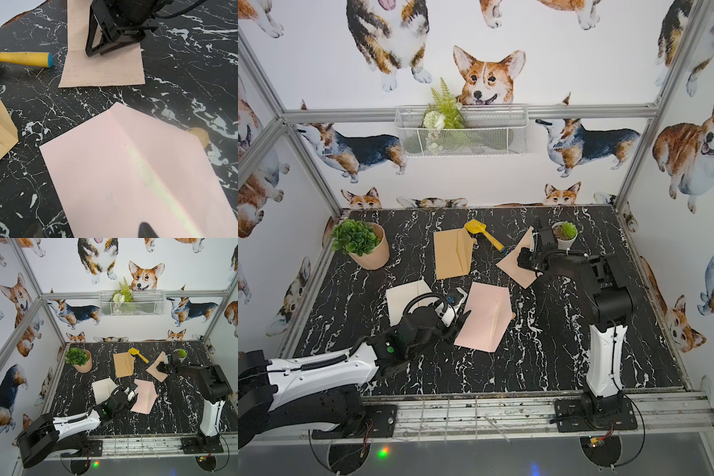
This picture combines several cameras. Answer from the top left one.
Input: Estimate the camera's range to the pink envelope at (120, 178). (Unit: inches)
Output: Approximately 9.1 inches.
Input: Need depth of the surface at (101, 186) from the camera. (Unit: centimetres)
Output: Approximately 22.7 centimetres.
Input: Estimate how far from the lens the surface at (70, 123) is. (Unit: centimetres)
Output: Approximately 28.1 centimetres.
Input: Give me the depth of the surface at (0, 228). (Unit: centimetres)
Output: Approximately 20.2 centimetres.
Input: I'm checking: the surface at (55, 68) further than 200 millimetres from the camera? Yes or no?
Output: Yes.
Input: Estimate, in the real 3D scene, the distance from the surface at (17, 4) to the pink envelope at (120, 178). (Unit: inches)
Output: Approximately 20.0 inches.
